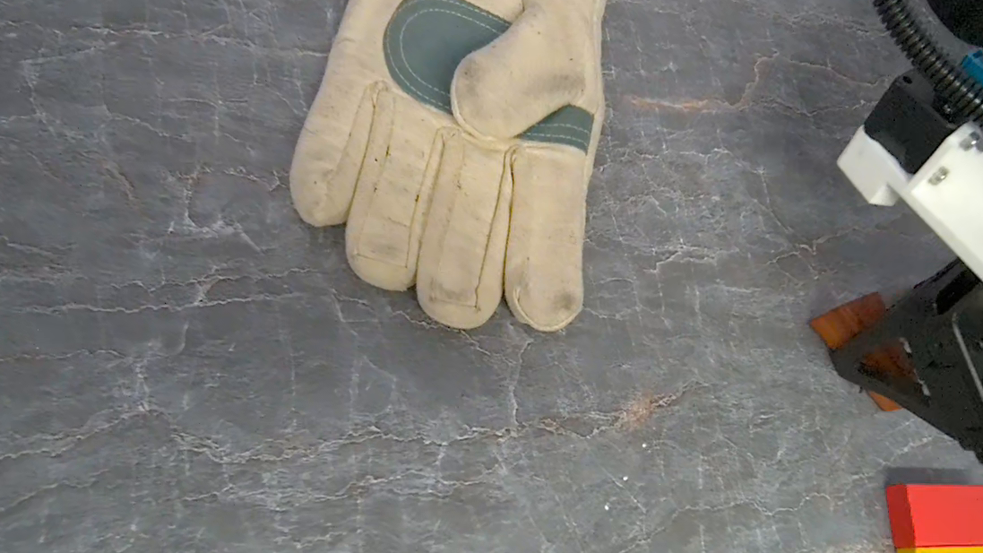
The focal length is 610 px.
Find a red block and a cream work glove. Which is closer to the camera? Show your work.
Red block: at (943, 515), depth ≈ 31.6 cm
Cream work glove: at (447, 142), depth ≈ 28.7 cm
Depths: 28.7 < 31.6
Answer: cream work glove
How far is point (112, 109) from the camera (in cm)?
25.8
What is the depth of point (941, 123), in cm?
22.7
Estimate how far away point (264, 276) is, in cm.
25.9
